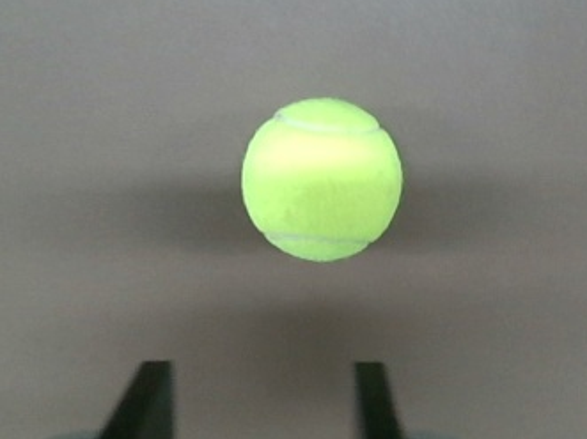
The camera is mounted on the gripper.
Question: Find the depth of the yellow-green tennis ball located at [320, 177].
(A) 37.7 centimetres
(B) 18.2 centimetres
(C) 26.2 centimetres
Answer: C

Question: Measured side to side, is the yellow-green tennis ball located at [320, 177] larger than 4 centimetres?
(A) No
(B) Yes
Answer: B

